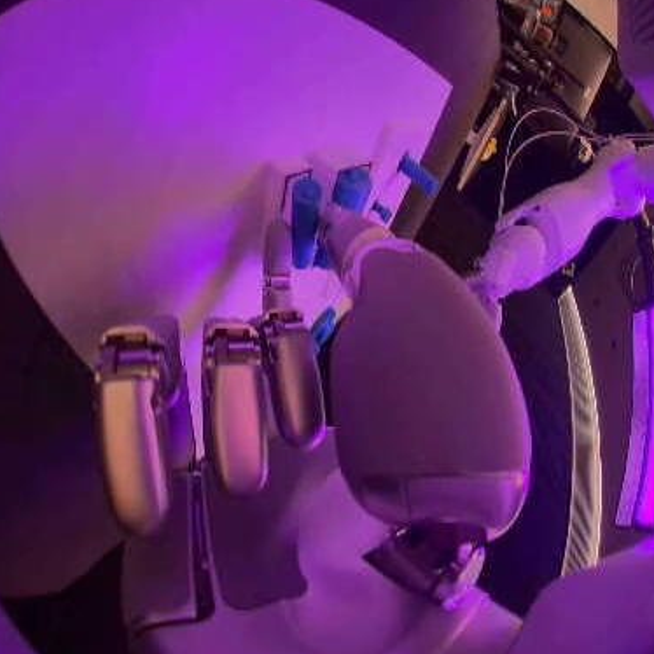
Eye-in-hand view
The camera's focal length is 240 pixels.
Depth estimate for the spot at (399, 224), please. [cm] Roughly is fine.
43 cm
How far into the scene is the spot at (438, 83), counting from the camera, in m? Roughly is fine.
0.18 m
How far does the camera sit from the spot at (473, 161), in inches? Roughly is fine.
54 in
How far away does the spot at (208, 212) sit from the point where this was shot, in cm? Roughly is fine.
9 cm
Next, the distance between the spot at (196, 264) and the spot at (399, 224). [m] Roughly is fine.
0.41 m
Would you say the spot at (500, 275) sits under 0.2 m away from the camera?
no
